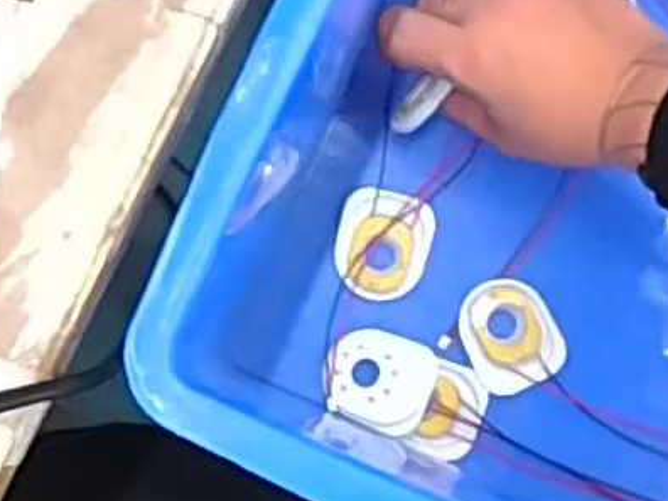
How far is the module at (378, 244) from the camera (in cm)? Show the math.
Edge pixels: (381, 188), (381, 303)
Physical size ≈ 6.2 cm
Apparent size = 303 - 188 = 115 px
Focal length ≈ 1100 px
Depth = focal length * physical size / apparent size = 1100 * 6.2 / 115 = 59.3 cm
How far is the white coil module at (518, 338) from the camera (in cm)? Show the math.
Edge pixels: (484, 282), (536, 386)
Physical size ≈ 6.2 cm
Apparent size = sqrt((536 - 484)^2 + (386 - 282)^2) = 116 px
Depth = focal length * physical size / apparent size = 1100 * 6.2 / 116 = 58.8 cm
